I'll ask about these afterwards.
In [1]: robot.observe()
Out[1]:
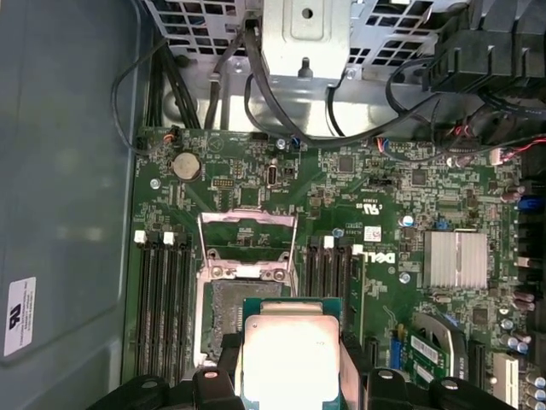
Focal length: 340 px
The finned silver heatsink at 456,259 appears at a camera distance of 25.2 cm.
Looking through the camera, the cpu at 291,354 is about 14.8 cm away.
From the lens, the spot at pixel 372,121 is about 28.0 cm away.
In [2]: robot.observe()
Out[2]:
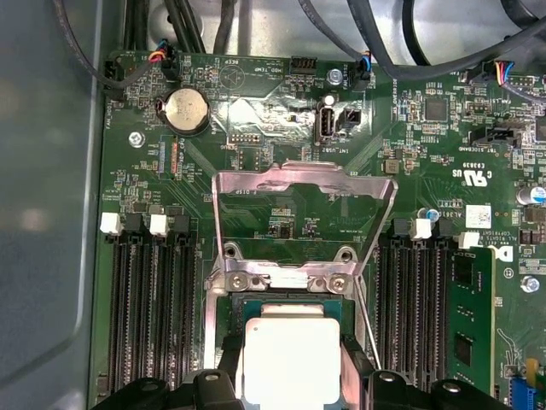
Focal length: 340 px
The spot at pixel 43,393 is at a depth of 12.6 cm.
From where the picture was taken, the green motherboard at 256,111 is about 16.4 cm away.
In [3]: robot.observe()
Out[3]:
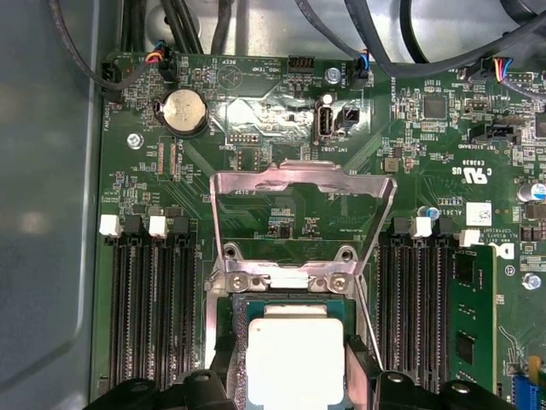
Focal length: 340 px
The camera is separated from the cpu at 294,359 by 14.4 cm.
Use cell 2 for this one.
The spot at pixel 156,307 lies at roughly 15.6 cm from the camera.
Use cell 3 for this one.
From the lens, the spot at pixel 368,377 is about 10.7 cm away.
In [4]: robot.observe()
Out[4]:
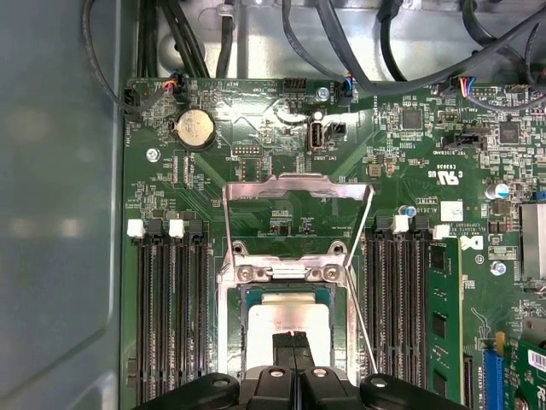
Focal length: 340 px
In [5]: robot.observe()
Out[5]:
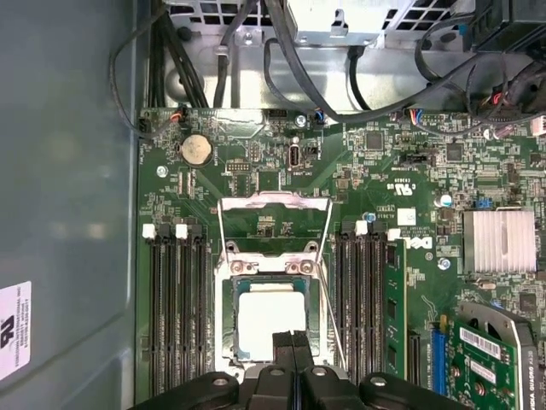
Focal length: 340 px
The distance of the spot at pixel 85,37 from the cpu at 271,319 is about 18.9 cm.
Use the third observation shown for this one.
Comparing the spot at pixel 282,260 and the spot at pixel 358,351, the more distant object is the spot at pixel 282,260.
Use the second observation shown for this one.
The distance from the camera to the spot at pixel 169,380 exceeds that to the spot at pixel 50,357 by 2.5 cm.
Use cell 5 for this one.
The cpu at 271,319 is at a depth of 22.0 cm.
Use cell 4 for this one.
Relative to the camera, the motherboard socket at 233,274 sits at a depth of 18.3 cm.
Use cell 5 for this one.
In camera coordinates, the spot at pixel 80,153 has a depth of 16.0 cm.
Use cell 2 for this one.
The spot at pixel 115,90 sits 15.2 cm from the camera.
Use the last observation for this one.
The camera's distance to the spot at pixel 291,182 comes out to 23.3 cm.
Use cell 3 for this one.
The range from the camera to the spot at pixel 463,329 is 14.7 cm.
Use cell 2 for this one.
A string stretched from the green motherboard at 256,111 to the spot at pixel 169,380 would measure 13.3 cm.
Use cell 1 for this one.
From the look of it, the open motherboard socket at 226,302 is 25.2 cm from the camera.
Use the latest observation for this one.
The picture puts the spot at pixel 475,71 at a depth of 24.5 cm.
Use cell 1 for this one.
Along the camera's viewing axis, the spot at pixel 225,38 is 24.8 cm out.
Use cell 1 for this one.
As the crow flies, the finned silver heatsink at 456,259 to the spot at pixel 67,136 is 26.8 cm.
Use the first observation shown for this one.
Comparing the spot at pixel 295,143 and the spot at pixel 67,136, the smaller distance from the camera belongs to the spot at pixel 67,136.
